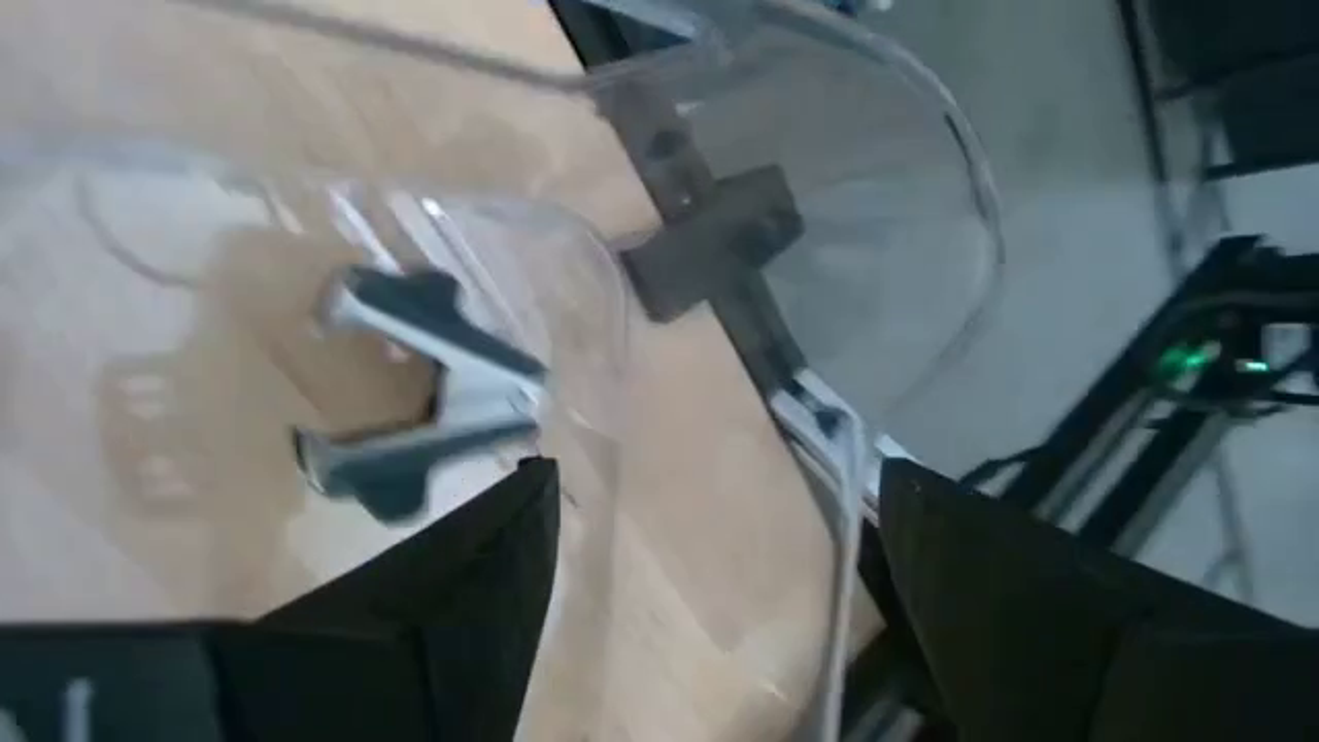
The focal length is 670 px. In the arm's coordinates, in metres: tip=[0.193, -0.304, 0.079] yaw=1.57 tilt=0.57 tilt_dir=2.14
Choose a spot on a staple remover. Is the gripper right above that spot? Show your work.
Staple remover: at (479, 388)
Spot straight below the gripper: (552, 431)
Error right in the image ≈ -0.023 m
Error up in the image ≈ 0.014 m
Image right, in the arm's axes = (cos(yaw), sin(yaw)) = (cos(1.57), sin(1.57)) = (0.001, 1.000)
Image up, in the arm's axes = (-sin(yaw), cos(yaw)) = (-1.000, 0.001)
Move = error right × image right + error up × image up = -0.023 × (0.001, 1.000) + 0.014 × (-1.000, 0.001) = (-0.014, -0.023) m
Target = tip + move = (0.193, -0.304) + (-0.014, -0.023) = (0.179, -0.327) m
Length of the move = √((-0.014)² + (-0.023)²) = 0.027 m
Lined up (within 0.02 m)? 0.027 ≥ 0.02, so no
